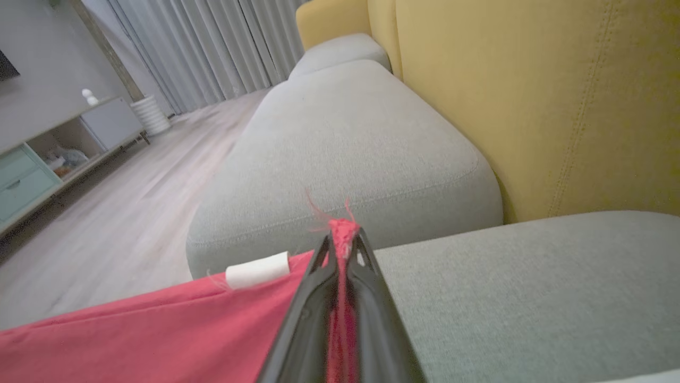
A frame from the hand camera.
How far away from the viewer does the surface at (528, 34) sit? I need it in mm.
~299 millimeters
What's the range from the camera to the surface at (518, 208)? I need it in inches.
~15.8 inches
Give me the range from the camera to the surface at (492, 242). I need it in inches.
~10.1 inches
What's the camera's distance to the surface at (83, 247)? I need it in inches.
~49.1 inches
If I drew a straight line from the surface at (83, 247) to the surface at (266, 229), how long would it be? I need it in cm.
~143.3 centimeters
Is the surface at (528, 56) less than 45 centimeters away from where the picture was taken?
yes
